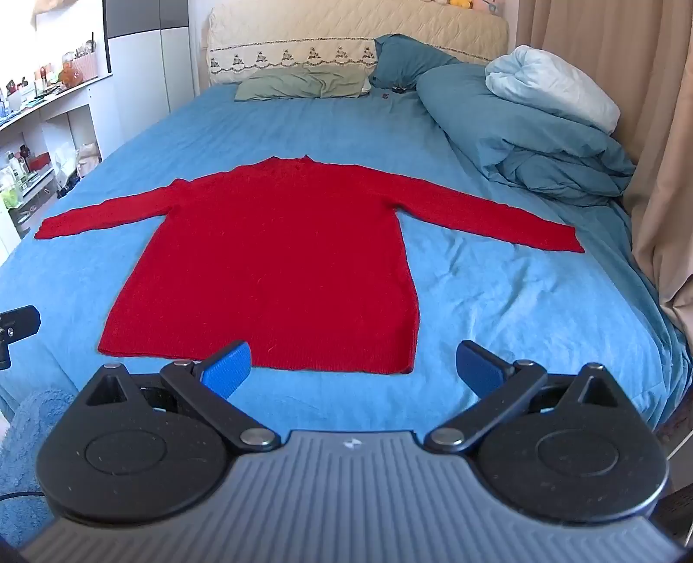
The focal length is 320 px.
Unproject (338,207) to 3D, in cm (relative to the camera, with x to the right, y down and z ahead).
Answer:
(-2.4, -12.7, 62.3)

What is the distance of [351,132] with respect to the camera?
984 millimetres

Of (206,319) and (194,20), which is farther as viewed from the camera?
(194,20)

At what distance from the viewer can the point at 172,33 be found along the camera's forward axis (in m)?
1.309

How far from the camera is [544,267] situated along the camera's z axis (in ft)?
1.764

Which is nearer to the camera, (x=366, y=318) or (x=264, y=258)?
(x=366, y=318)

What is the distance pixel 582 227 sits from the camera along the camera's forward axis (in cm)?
65.9

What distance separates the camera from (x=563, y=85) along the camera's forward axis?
634 mm

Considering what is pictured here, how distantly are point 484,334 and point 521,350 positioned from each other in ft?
0.201

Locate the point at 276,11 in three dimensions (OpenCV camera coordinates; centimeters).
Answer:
(-45.0, -156.5, 143.2)

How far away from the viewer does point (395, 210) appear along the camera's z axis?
0.636 meters

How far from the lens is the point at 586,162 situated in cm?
71.6

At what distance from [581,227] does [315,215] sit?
0.651 metres

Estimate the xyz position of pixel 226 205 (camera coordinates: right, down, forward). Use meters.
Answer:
(-0.254, -0.136, 0.615)

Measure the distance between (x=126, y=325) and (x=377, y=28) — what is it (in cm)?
193.4

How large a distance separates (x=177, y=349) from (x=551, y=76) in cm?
102.6

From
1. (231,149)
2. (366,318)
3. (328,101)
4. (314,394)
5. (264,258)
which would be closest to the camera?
(314,394)

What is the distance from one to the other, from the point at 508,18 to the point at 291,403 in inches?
90.43

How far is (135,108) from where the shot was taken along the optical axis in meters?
1.176

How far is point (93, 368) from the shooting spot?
12.55 inches

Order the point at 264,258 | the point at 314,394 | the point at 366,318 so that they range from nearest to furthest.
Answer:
the point at 314,394 → the point at 366,318 → the point at 264,258

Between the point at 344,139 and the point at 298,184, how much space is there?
0.334 meters

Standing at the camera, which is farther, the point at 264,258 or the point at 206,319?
the point at 264,258
